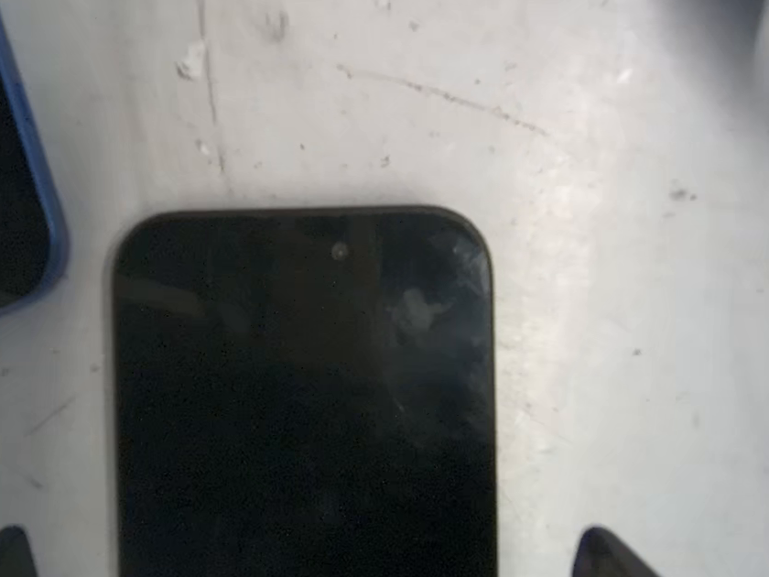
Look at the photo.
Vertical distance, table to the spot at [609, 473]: 0 mm
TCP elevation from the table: 31 mm
